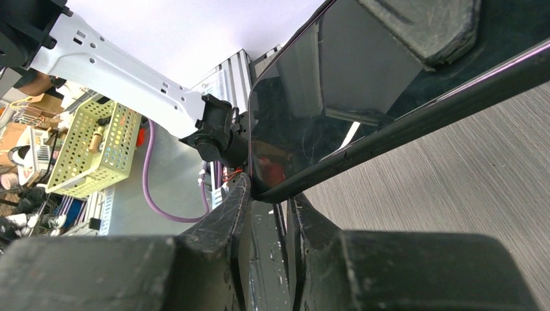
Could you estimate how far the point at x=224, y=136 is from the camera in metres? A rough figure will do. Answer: 0.44m
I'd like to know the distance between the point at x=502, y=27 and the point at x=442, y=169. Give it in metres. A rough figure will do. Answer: 0.33m
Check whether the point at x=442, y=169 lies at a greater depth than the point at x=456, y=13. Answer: yes
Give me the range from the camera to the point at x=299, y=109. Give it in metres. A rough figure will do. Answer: 0.12m
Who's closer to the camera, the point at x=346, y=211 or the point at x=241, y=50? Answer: the point at x=346, y=211
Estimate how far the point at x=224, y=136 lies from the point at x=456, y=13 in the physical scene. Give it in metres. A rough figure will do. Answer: 0.40m
